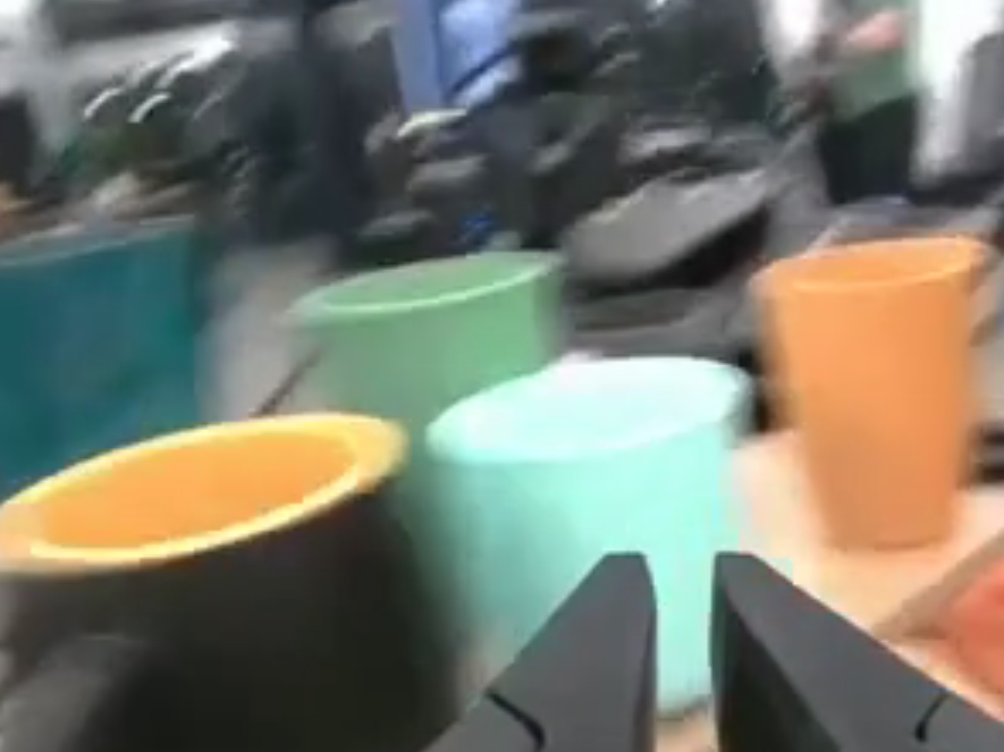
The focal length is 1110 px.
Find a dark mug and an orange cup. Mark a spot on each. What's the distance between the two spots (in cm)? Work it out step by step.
Dark mug: at (229, 648), depth: about 21.2 cm
Orange cup: at (872, 301), depth: about 37.9 cm
Offset in the image plane: about 18.8 cm
Depth offset = 37.9 - 21.2 = 16.7 cm
Distance = sqrt(offset in the image plane^2 + depth offset^2) = sqrt(18.8^2 + 16.7^2) = 25.1 cm
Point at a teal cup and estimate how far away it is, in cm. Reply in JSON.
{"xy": [580, 454], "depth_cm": 28.8}
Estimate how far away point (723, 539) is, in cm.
31.9
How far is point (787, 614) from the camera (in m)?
0.090
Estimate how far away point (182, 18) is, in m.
5.113
